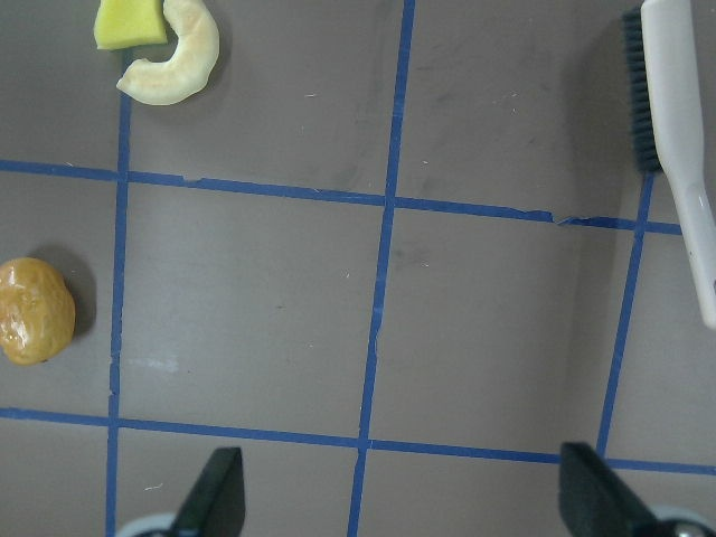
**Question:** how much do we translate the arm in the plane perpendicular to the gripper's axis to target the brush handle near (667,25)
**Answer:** right by 9.1 inches and up by 8.9 inches

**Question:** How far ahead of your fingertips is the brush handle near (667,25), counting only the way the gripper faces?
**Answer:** 11.1 inches

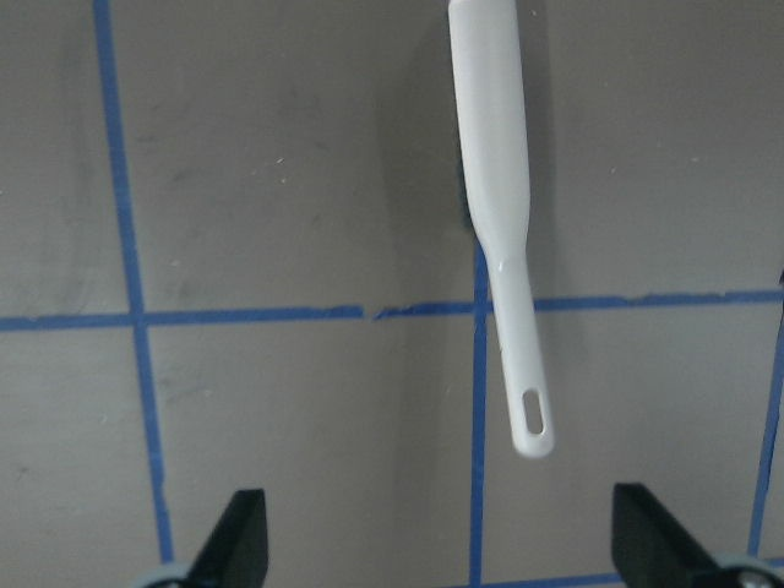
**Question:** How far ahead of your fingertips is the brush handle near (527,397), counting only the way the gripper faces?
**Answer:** 7.6 inches

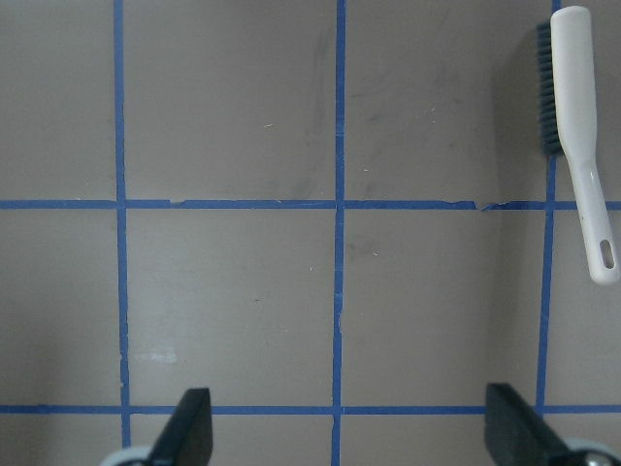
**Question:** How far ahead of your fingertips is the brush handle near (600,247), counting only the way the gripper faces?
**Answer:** 11.0 inches

